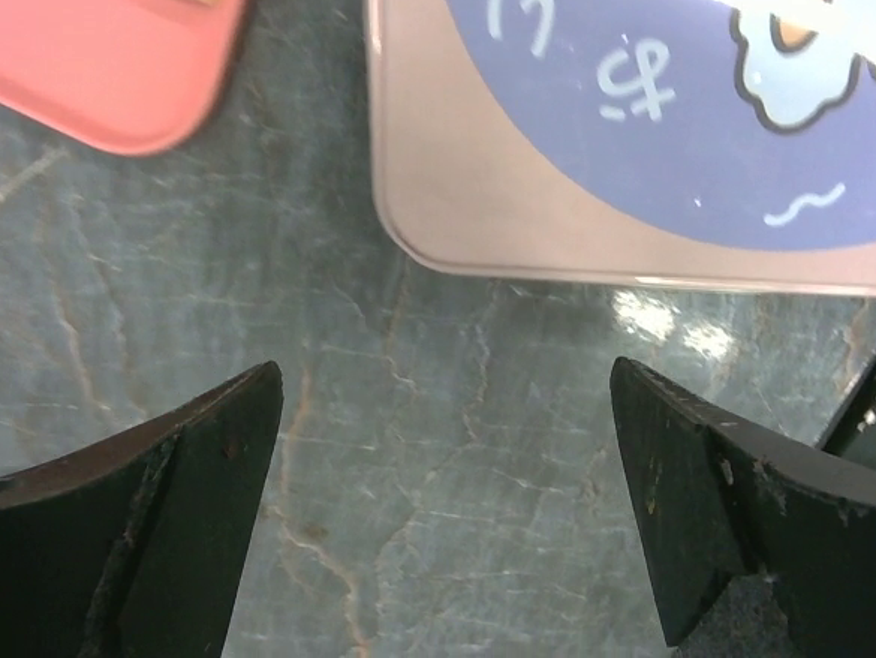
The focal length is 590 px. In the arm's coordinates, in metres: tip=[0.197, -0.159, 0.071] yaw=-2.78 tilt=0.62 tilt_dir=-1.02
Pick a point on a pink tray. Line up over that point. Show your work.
Pink tray: at (78, 44)
Going straight down, the gripper lands at: (471, 306)
Gap right in the picture ≈ -0.130 m
Gap up in the picture ≈ 0.090 m
Picture right, in the arm's axes = (cos(yaw), sin(yaw)) = (cos(-2.78), sin(-2.78)) = (-0.935, -0.354)
Picture up, in the arm's axes = (-sin(yaw), cos(yaw)) = (0.354, -0.935)
Move = gap right × picture right + gap up × picture up = -0.130 × (-0.935, -0.354) + 0.090 × (0.354, -0.935) = (0.153, -0.038) m
New position = tip + move = (0.197, -0.159) + (0.153, -0.038) = (0.350, -0.197) m
Distance to move = √(0.153² + (-0.038)²) = 0.158 m
Lined up before moving (within 0.02 m)? 0.158 ≥ 0.02, so no
